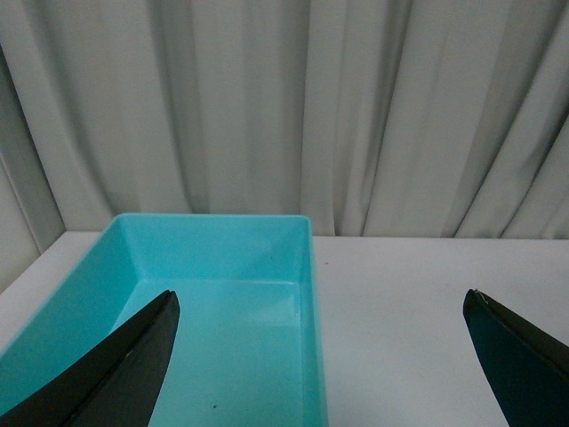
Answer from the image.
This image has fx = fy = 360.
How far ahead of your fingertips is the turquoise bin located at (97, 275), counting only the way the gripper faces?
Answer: 23.2 cm
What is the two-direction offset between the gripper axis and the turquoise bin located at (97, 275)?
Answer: Left 21.7 cm / down 18.2 cm
